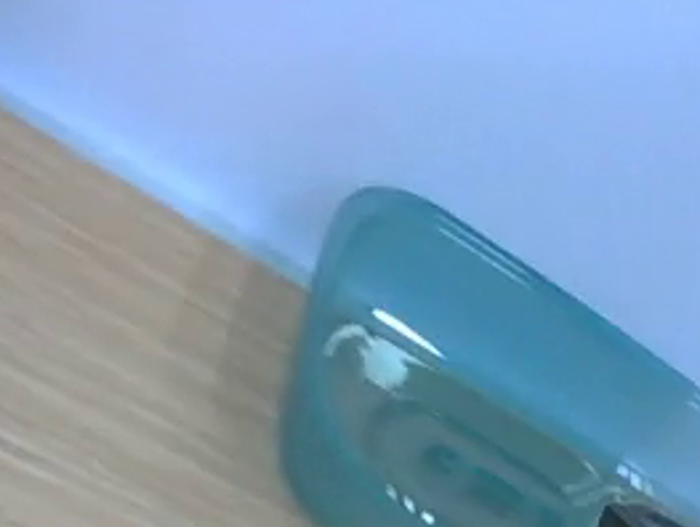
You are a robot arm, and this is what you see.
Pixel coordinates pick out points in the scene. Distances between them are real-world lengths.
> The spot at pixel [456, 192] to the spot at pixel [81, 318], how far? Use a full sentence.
The vector from the spot at pixel [456, 192] to the spot at pixel [81, 318] has a length of 23.8cm.
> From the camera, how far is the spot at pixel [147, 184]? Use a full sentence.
Seen from the camera, the spot at pixel [147, 184] lies at a depth of 63.4cm.
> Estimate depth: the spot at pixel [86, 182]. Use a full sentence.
The range from the camera to the spot at pixel [86, 182] is 60.3cm.
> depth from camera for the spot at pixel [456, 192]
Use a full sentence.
The z-distance from the camera to the spot at pixel [456, 192] is 64.0cm.
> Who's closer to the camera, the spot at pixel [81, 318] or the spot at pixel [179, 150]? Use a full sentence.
Measured from the camera, the closer of the spot at pixel [81, 318] and the spot at pixel [179, 150] is the spot at pixel [81, 318].
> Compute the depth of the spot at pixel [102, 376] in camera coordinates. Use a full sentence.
The distance from the camera to the spot at pixel [102, 376] is 51.9cm.
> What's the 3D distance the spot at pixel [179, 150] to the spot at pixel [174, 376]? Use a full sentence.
From the spot at pixel [179, 150] to the spot at pixel [174, 376] it is 15.9cm.
